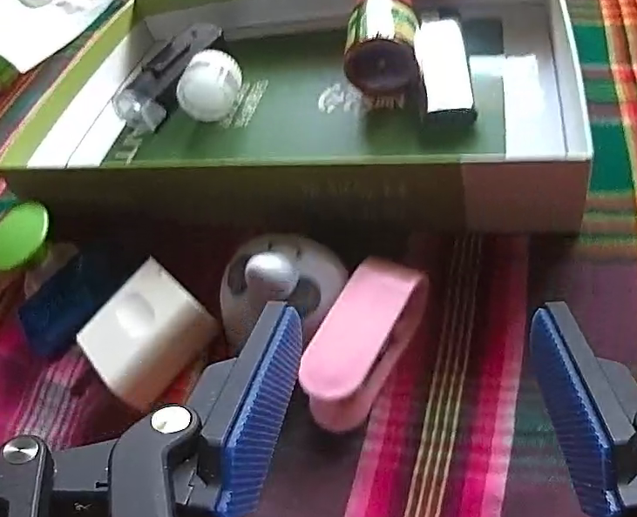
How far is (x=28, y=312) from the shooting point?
187mm

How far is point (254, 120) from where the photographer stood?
23.4cm

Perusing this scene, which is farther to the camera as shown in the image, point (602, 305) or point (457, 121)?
point (457, 121)

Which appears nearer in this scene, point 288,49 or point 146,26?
point 288,49

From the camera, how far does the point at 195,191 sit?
18.3cm

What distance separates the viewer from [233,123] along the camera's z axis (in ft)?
0.777

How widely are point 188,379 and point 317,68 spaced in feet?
0.512

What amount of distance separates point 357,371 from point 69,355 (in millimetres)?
120

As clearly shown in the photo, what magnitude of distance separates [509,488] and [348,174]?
0.099 m

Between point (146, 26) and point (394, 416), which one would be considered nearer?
point (394, 416)

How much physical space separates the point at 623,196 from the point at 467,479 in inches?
4.23

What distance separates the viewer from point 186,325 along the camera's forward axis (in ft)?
0.530

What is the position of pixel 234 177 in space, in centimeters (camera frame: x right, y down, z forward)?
(-2.7, -2.5, 17.1)

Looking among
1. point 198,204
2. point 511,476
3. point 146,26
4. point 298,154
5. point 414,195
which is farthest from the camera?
point 146,26

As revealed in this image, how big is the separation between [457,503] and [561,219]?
0.296ft

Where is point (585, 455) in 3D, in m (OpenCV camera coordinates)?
(0.042, 0.035, 0.078)

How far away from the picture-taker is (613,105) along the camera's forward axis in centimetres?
18.5

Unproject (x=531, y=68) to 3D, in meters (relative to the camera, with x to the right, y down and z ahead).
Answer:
(0.091, -0.081, 0.207)

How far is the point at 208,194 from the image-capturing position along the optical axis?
182 mm

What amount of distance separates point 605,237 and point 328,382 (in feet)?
0.324

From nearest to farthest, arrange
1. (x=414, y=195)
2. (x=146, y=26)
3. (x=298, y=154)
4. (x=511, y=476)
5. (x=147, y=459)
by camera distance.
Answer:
(x=147, y=459) → (x=511, y=476) → (x=414, y=195) → (x=298, y=154) → (x=146, y=26)

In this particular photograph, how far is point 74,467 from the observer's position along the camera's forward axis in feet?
0.261

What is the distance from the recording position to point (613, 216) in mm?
158
